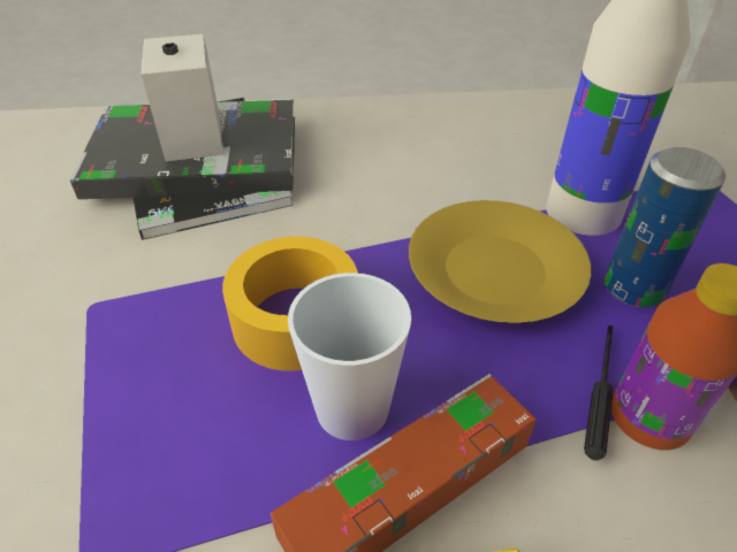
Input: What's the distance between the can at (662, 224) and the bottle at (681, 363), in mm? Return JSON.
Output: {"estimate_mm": 134}
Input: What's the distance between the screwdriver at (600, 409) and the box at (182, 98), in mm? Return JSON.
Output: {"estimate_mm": 463}
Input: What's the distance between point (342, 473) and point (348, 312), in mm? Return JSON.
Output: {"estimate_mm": 109}
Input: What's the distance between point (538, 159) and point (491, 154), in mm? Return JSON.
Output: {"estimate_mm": 54}
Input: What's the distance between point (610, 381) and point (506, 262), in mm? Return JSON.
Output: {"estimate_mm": 144}
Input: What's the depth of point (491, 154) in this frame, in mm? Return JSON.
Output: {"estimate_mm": 698}
